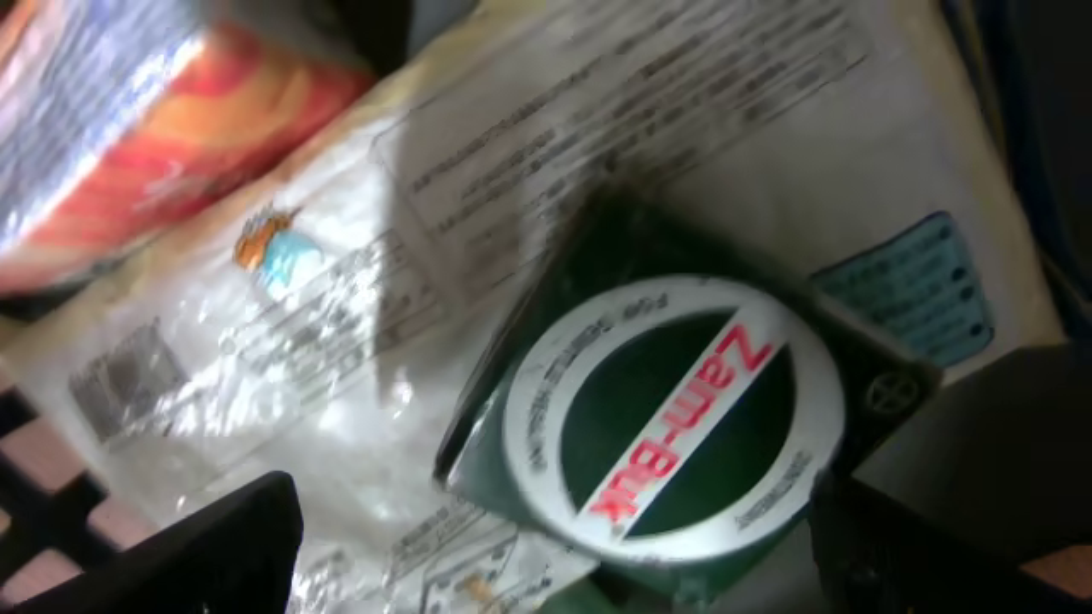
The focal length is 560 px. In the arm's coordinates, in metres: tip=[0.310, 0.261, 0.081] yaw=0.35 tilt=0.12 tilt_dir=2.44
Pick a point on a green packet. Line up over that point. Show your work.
Green packet: at (679, 386)
Spot straight below the gripper: (544, 503)
Offset right in the picture ≈ 0.021 m
Offset up in the picture ≈ 0.023 m
Picture right, in the arm's axes = (cos(yaw), sin(yaw)) = (cos(0.35), sin(0.35)) = (0.939, 0.343)
Picture up, in the arm's axes = (-sin(yaw), cos(yaw)) = (-0.343, 0.939)
Move = offset right × picture right + offset up × picture up = 0.021 × (0.939, 0.343) + 0.023 × (-0.343, 0.939) = (0.012, 0.029) m
New position = tip + move = (0.310, 0.261) + (0.012, 0.029) = (0.322, 0.290) m
Length of the move = √(0.012² + 0.029²) = 0.031 m
Lined up to begin with (within 0.02 m)? 0.031 ≥ 0.02, so no
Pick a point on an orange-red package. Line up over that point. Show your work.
Orange-red package: at (168, 92)
Spot straight below the gripper: (544, 503)
Offset right in the picture ≈ -0.056 m
Offset up in the picture ≈ 0.065 m
Picture right, in the arm's axes = (cos(yaw), sin(yaw)) = (cos(0.35), sin(0.35)) = (0.939, 0.343)
Picture up, in the arm's axes = (-sin(yaw), cos(yaw)) = (-0.343, 0.939)
Move = offset right × picture right + offset up × picture up = -0.056 × (0.939, 0.343) + 0.065 × (-0.343, 0.939) = (-0.075, 0.042) m
New position = tip + move = (0.310, 0.261) + (-0.075, 0.042) = (0.235, 0.303) m
Length of the move = √((-0.075)² + 0.042²) = 0.086 m
Lined up to begin with (within 0.02 m)? 0.086 ≥ 0.02, so no
